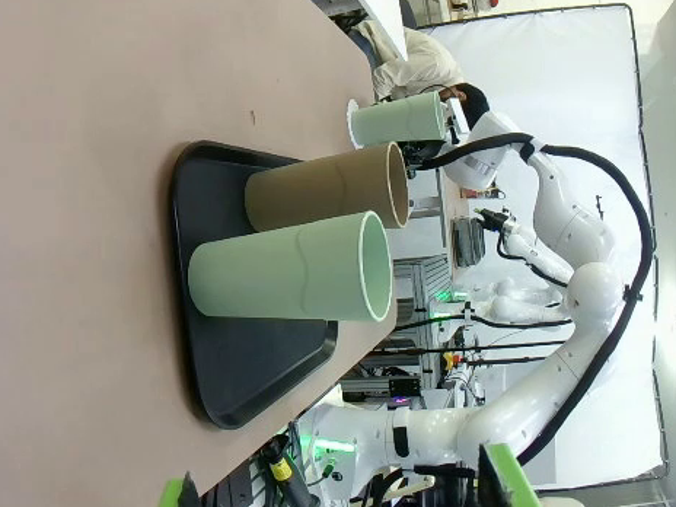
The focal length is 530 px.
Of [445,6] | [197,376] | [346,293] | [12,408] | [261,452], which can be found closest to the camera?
[12,408]

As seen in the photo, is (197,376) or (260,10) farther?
(260,10)

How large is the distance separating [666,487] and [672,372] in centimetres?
97.2

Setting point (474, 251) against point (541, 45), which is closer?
point (474, 251)

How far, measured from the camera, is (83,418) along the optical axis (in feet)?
1.019

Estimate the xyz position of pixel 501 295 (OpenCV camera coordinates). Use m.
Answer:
(0.823, 0.206, 2.559)

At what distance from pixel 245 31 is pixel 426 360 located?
214.1 cm

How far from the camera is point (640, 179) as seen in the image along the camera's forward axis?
10.457 feet

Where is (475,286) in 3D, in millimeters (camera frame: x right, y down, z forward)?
(778, 183, 2914)

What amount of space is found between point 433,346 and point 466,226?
2.046 ft

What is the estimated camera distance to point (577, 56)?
311.6cm

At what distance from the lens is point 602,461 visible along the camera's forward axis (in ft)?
9.971

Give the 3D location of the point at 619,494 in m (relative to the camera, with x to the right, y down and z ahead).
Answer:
(2.224, 1.894, 3.450)

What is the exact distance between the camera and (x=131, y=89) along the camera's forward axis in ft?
1.264

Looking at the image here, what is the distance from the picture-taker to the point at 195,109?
473 mm

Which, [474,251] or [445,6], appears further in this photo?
[445,6]

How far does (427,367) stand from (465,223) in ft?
2.403

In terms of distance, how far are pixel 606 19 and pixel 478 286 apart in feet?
6.689

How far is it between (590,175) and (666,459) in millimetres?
2018

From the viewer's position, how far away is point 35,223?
0.291m

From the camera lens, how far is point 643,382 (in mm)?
3095

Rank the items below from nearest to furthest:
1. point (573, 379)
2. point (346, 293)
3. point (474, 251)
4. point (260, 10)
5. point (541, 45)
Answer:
point (346, 293) → point (260, 10) → point (573, 379) → point (474, 251) → point (541, 45)

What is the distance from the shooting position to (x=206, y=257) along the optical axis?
1.433 feet
